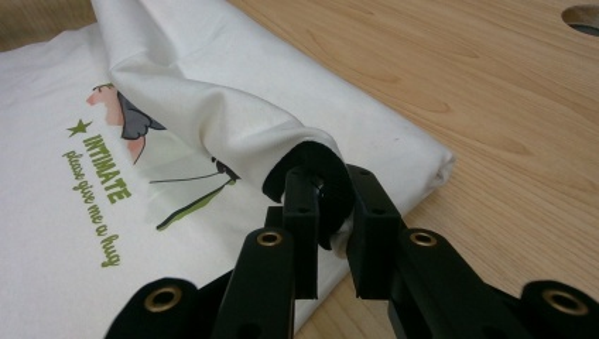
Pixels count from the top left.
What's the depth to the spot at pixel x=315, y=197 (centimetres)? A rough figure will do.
8 cm
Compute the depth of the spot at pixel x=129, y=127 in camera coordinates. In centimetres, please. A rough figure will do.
21 cm
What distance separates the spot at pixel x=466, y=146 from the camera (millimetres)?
180 mm
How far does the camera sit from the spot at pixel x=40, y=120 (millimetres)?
223 mm
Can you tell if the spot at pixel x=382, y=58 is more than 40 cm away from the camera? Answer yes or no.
no
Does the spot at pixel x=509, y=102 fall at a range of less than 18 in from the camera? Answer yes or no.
yes
